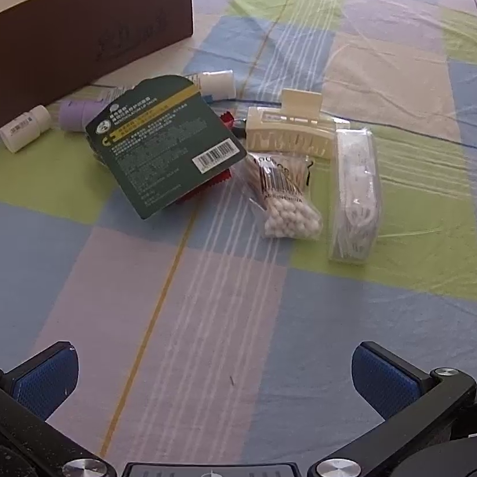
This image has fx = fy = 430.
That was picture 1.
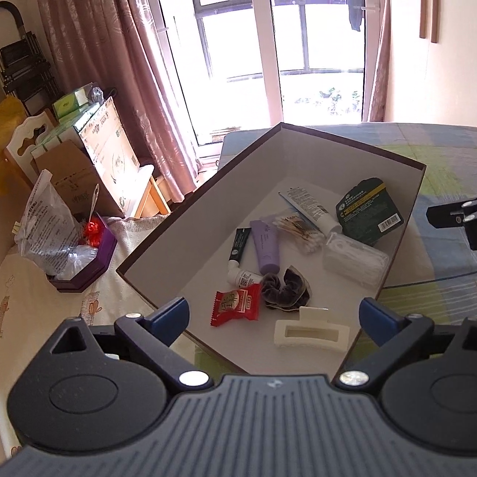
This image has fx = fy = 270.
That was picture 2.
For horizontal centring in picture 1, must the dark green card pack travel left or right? right
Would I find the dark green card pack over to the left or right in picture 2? right
